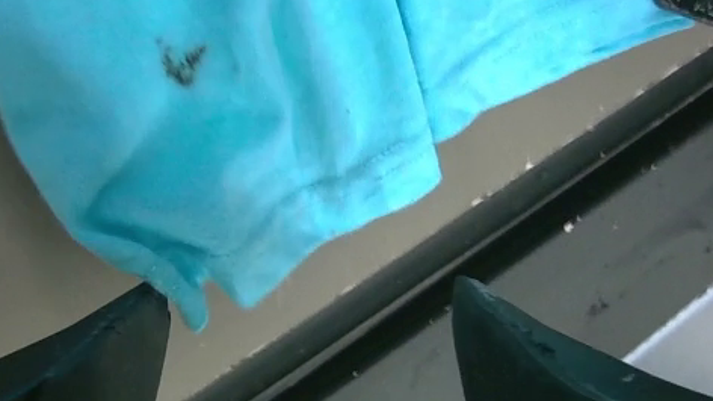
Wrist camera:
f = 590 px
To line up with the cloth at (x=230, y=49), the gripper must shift left.
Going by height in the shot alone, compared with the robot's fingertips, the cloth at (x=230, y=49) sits higher.
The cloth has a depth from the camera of 5 inches.
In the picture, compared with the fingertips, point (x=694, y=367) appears lower.
